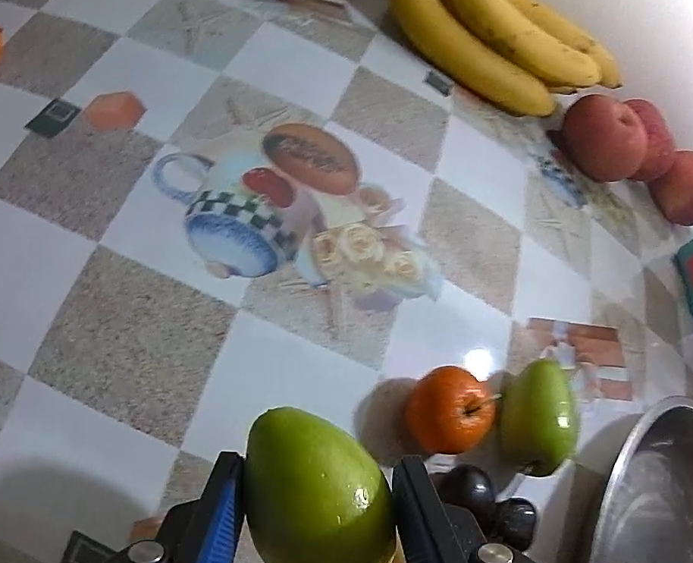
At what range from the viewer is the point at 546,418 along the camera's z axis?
0.617ft

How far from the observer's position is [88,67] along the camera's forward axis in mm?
207

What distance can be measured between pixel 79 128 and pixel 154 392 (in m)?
0.14

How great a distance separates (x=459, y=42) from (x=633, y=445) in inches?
11.14

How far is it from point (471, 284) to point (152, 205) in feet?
0.54

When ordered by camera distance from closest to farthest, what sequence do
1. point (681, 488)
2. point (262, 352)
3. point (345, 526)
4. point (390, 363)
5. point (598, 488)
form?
point (345, 526) → point (262, 352) → point (390, 363) → point (598, 488) → point (681, 488)

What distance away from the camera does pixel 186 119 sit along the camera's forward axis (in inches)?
8.49

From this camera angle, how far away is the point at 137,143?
0.20 metres

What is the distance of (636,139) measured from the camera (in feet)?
1.02

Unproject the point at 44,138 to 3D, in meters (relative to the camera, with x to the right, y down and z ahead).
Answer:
(-0.142, -0.074, 0.183)

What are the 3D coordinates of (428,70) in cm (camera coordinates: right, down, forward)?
(6.1, -15.5, 31.1)

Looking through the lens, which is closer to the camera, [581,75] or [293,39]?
[293,39]

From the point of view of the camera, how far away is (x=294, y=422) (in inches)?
4.31

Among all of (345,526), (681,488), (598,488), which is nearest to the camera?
(345,526)

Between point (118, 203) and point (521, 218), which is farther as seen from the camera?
point (521, 218)

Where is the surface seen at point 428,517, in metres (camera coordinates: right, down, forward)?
(0.017, 0.047, 0.084)

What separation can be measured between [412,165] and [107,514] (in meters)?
0.23

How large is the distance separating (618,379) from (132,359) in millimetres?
284

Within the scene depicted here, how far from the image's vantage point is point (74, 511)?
0.13m

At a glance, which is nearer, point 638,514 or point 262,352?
point 262,352

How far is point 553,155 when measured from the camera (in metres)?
0.33

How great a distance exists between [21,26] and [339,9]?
0.731 ft

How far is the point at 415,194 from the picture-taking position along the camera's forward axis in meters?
0.25
